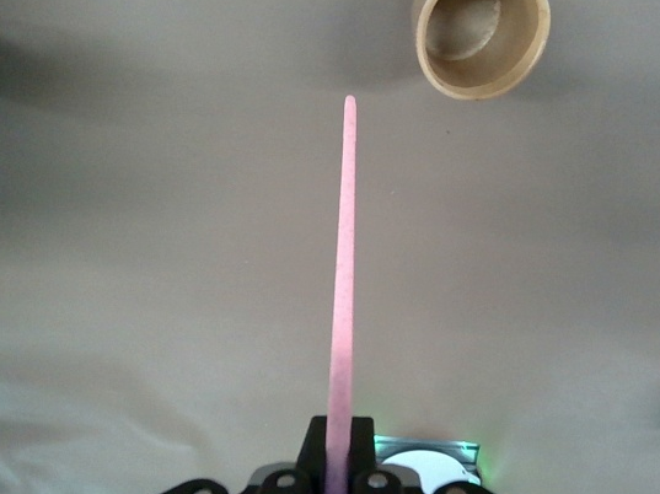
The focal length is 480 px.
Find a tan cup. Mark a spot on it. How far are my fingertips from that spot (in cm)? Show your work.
Where the fingertips would meet: at (345, 446), depth ≈ 16.4 cm
Tan cup: at (481, 26), depth ≈ 39.8 cm
Ahead = object depth - fingertip depth = 39.8 - 16.4 = 23.4 cm
Right of the fingertips ≈ 9.9 cm
Down from the fingertips ≈ -26.8 cm
Total distance = sqrt(ahead^2 + right^2 + down^2) = sqrt(23.4^2 + 9.9^2 + (-26.8)^2) = 36.9 cm
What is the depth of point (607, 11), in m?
0.396
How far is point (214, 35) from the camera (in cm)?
41.4
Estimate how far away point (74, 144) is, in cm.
47.1
